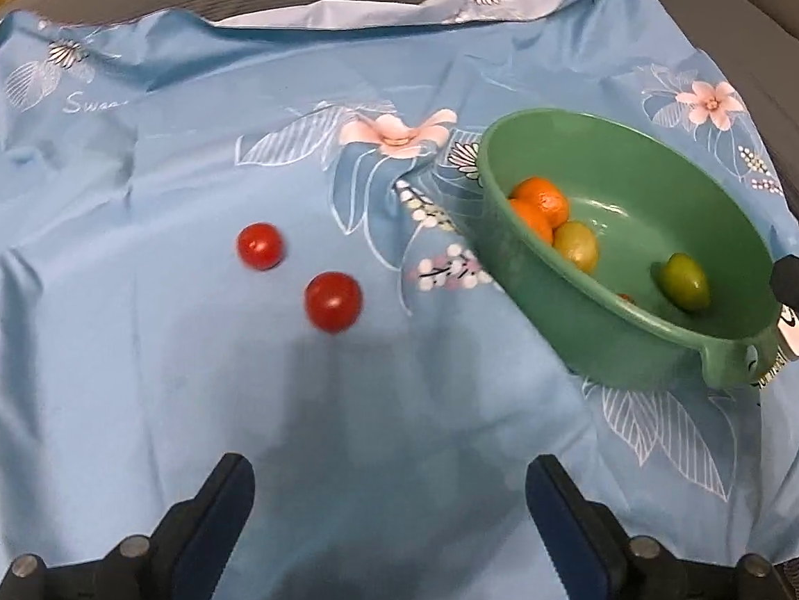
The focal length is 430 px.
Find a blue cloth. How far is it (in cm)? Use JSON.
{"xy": [64, 344], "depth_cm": 20.4}
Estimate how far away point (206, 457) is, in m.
0.18
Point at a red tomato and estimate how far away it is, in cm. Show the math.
Pixel: (333, 297)
Opposite edges: (333, 272), (333, 333)
Apparent size = 333 - 272 = 61 px
True size ≈ 3.1 cm
Distance from the camera = focal length · true size / apparent size = 430 · 3.1 / 61 = 21.9 cm
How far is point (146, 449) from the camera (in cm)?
18.1
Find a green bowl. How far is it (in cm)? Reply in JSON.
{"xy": [646, 203], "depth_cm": 27.8}
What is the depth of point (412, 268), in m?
0.23
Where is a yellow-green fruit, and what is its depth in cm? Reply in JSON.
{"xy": [681, 278], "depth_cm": 24.0}
